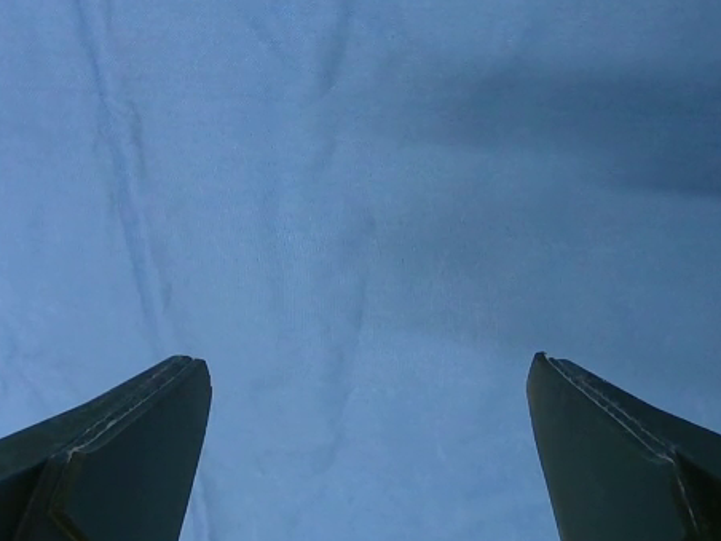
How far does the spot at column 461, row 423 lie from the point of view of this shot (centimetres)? Approximately 25.6 cm.
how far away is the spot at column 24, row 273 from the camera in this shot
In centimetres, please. Approximately 29.4 cm.
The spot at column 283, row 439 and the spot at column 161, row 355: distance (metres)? Looks like 0.069 m.
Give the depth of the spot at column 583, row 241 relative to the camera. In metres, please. About 0.205 m from the camera.
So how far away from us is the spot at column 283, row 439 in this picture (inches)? Maybe 11.5 in.
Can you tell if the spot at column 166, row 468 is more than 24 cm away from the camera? No
